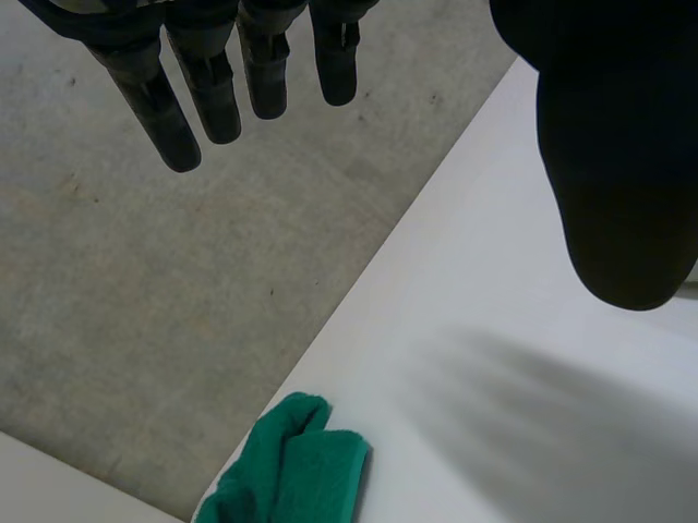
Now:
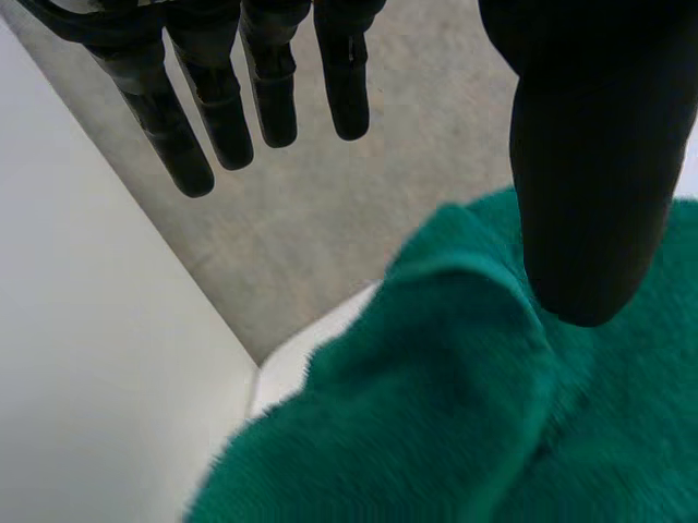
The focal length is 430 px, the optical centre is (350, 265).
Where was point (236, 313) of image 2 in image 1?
[156, 490]
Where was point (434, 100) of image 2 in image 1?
[246, 277]
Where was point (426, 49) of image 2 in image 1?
[226, 245]
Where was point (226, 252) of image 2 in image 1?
[130, 450]
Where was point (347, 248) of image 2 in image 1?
[224, 407]
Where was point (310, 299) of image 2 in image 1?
[210, 454]
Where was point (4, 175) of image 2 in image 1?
out of view
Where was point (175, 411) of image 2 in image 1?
out of view
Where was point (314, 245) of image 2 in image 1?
[197, 416]
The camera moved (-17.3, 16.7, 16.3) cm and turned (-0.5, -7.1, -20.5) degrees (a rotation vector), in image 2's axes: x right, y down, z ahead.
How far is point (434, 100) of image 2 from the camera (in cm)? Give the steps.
In image 1: (246, 277)
Lens distortion: small
Without the rotation = (246, 277) rotated by (0.5, 7.1, 20.5) degrees = (303, 246)
Parallax in y = 246 - 100 = 146 px
Pixels from centre = 246 - 265 = -19 px
Depth = (focal length * move down - pixels from centre * move ahead) / parallax = (430 * 16.7 - (-19) * 16.3) / 146 = (7181 - (-309.7)) / 146 = 7490.7 / 146 = 51.3 cm
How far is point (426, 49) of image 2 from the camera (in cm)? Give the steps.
In image 1: (226, 245)
Lens distortion: small
Without the rotation = (226, 245) rotated by (0.5, 7.1, 20.5) degrees = (296, 210)
Parallax in y = 210 - 49 = 161 px
Pixels from centre = 210 - 265 = -55 px
Depth = (focal length * move down - pixels from centre * move ahead) / parallax = (430 * 16.7 - (-55) * 16.3) / 161 = (7181 - (-896.5)) / 161 = 8077.5 / 161 = 50.2 cm
